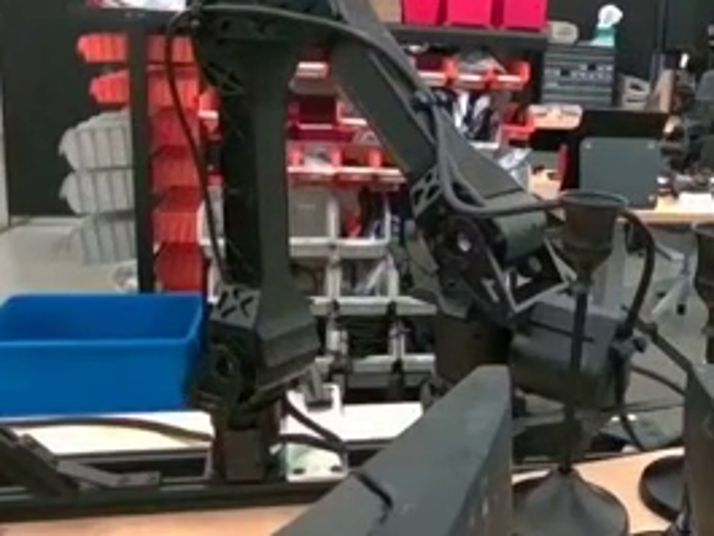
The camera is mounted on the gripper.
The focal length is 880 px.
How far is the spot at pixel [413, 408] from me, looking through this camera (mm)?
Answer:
921 mm
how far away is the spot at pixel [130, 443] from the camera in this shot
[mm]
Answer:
843 mm
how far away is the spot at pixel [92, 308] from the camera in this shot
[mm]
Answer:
2629 mm
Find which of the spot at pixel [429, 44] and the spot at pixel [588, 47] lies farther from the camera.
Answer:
The spot at pixel [588, 47]
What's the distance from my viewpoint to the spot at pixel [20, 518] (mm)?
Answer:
724 mm
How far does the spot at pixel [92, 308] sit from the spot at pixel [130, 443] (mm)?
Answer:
1863 mm
